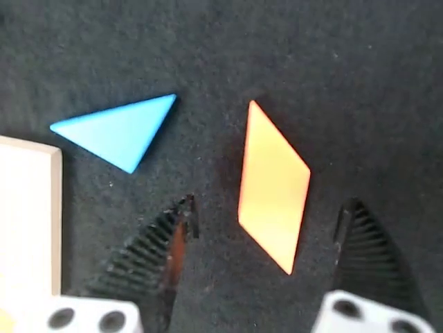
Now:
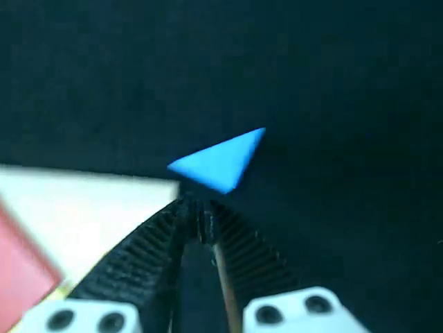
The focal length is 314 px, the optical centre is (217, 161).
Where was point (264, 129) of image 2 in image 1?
[173, 96]
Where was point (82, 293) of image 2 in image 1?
on the gripper
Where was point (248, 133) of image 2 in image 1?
[152, 100]
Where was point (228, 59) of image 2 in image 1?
out of view
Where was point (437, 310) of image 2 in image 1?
hidden
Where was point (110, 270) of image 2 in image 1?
on the gripper
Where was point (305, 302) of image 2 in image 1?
on the gripper
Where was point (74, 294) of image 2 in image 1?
on the gripper
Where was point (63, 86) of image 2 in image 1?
out of view
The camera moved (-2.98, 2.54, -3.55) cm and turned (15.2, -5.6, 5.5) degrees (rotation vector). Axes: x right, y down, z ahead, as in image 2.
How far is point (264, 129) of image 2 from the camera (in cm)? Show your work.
In image 1: (173, 96)
Lens distortion: small
Without the rotation = (173, 96) rotated by (-15.2, 5.6, -5.5) degrees = (203, 183)
Shift in x = 203 - 264 = -61 px
Pixels from centre = 203 - 217 = -14 px
Depth = (focal length × move right - pixels from centre × move ahead) / shift = (314 × (-2.98) - (-14) × (-3.55)) / (-61) = (-935.72 - 49.7) / (-61) = -985.42 / (-61) = 16.2 cm
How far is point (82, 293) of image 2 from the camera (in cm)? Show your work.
In image 1: it moves with the camera, so can't triangulate
Depth ≈ 8.1 cm
